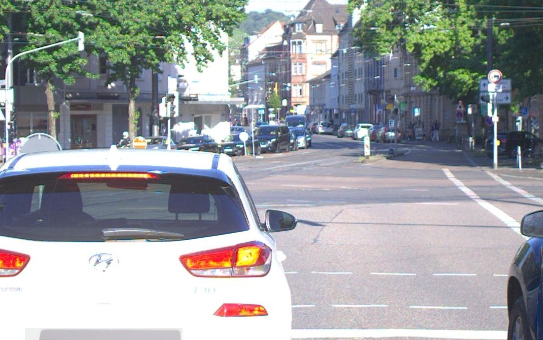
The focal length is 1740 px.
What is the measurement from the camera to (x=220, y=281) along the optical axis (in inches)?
322

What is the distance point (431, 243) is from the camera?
25.9 meters

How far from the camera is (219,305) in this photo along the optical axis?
8099mm

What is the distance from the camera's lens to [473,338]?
44.8ft

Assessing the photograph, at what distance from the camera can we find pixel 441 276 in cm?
2009

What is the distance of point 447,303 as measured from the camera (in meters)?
16.6

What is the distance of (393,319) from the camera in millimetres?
14974

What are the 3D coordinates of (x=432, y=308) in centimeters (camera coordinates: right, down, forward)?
(147, 126, 1605)

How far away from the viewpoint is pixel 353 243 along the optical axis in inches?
1010

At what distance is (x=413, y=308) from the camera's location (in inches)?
630

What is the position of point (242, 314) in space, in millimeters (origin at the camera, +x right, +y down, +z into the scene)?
(-135, 670, 8141)

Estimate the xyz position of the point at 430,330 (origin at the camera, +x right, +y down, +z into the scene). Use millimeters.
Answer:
(1278, 1281, 14075)
